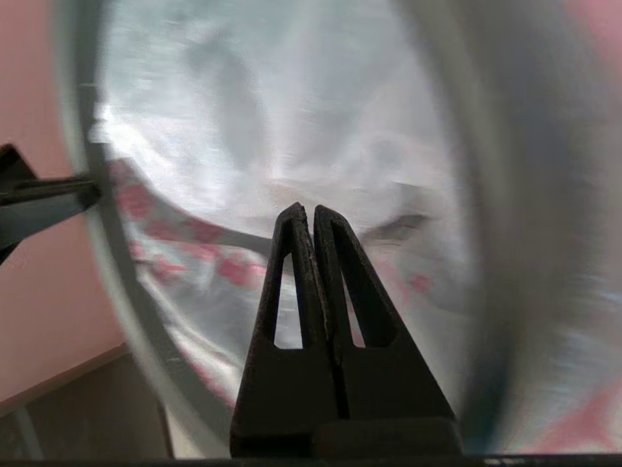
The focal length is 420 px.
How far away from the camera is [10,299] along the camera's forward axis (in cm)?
64.1

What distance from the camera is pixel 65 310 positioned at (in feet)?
2.352

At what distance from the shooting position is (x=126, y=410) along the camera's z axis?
0.897 m

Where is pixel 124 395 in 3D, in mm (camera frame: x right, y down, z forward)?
(-409, 354, 885)

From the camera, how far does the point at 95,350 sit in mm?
775

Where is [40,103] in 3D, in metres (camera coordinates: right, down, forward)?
(-0.426, -0.205, 0.626)

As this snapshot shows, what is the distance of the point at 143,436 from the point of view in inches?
36.85

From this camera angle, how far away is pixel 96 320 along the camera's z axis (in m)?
0.766

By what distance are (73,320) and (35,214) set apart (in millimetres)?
599

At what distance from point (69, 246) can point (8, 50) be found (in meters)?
0.316

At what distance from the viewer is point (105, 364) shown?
2.674ft

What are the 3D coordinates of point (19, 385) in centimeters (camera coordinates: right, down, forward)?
(-50.2, 26.1, 67.8)

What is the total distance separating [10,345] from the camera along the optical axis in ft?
2.142

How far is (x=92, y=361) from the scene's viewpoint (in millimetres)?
776

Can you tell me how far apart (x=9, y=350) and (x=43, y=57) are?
47.5 cm
